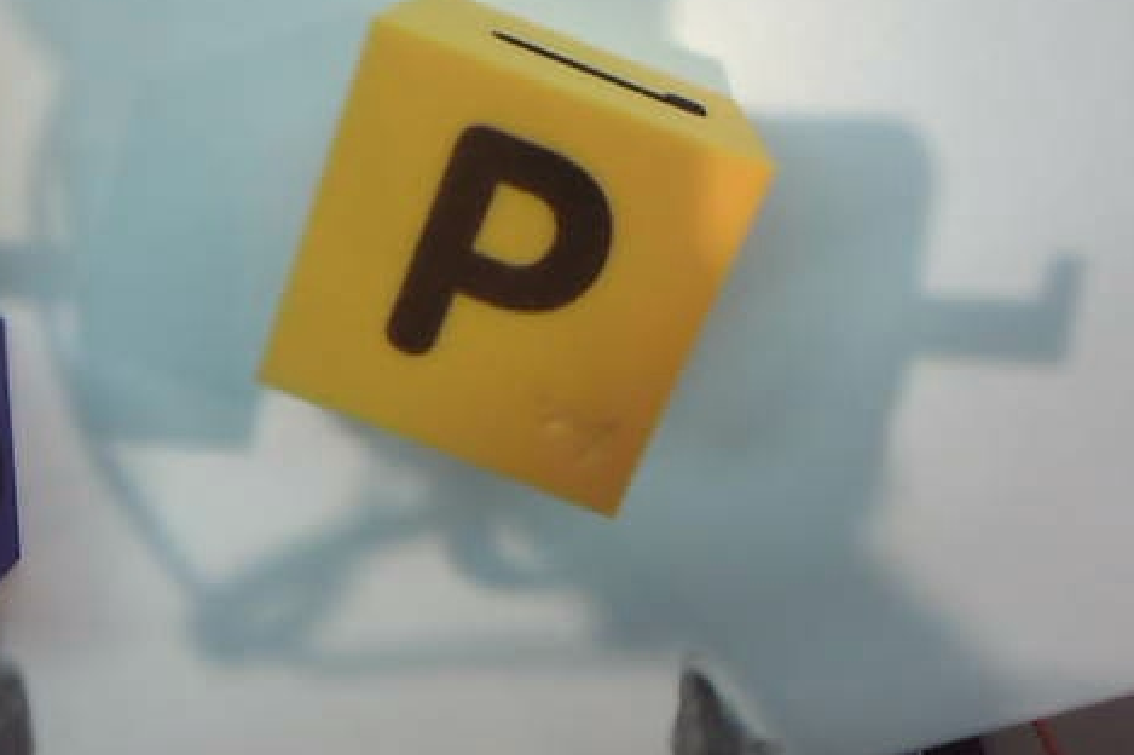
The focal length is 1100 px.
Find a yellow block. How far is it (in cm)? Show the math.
Pixel: (537, 206)
Endpoints: (323, 175), (703, 319)
Size in pixels = sqrt((703 - 323)^2 + (319 - 175)^2) = 406 px
Physical size: about 5.0 cm
Depth = focal length * physical size / size in pixels = 1100 * 5.0 / 406 = 13.5 cm
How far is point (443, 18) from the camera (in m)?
0.146
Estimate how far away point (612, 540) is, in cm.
20.1
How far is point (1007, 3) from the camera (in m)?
0.166
